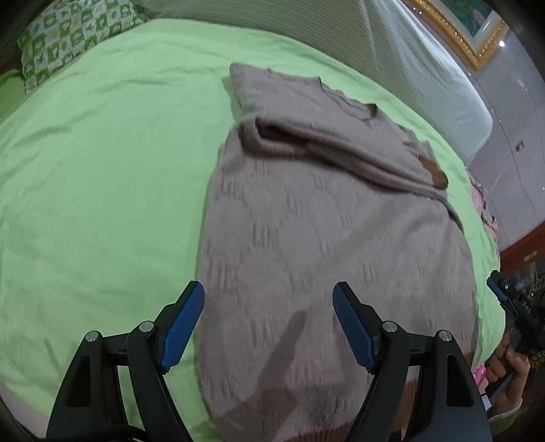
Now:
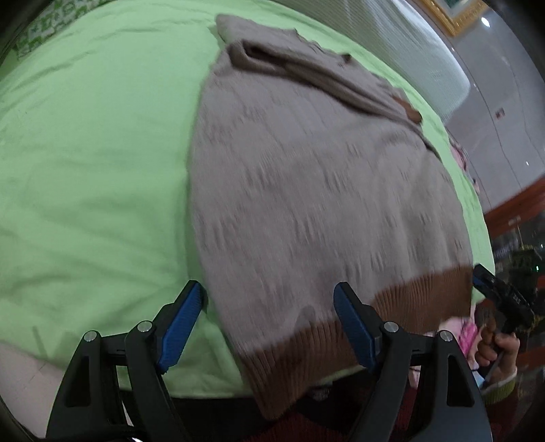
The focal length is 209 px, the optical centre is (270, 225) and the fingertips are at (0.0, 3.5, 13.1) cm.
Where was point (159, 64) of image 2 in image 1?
[162, 149]
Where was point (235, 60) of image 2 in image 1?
[247, 144]
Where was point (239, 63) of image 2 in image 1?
[252, 148]
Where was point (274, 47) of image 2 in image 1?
[293, 124]
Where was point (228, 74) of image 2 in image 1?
[238, 168]
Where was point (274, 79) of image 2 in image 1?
[291, 165]
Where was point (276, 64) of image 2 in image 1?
[295, 144]
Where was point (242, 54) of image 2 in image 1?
[254, 138]
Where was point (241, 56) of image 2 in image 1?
[254, 141]
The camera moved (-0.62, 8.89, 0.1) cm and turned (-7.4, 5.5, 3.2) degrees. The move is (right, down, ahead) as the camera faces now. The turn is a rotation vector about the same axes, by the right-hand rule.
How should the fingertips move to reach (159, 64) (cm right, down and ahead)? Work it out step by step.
Match in image 1: (162, 149)
Lens distortion: too large to triangulate
Depth by eye ≈ 15.9 cm
Right of the camera ≈ -12.6 cm
Down from the camera ≈ -18.3 cm
From the fingertips = (right, down, depth) - fingertips = (-12.6, -18.3, 15.9) - (0.0, 3.5, 13.1) = (-12.6, -21.8, 2.8) cm
Between the fingers? no
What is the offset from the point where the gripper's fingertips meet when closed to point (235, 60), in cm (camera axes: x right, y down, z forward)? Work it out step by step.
Match in image 1: (247, 144)
Lens distortion: too large to triangulate
Depth by eye ≈ 18.9 cm
Right of the camera ≈ -4.1 cm
Down from the camera ≈ -19.7 cm
From the fingertips = (right, down, depth) - fingertips = (-4.1, -19.7, 18.9) - (0.0, 3.5, 13.1) = (-4.1, -23.2, 5.8) cm
Between the fingers? no
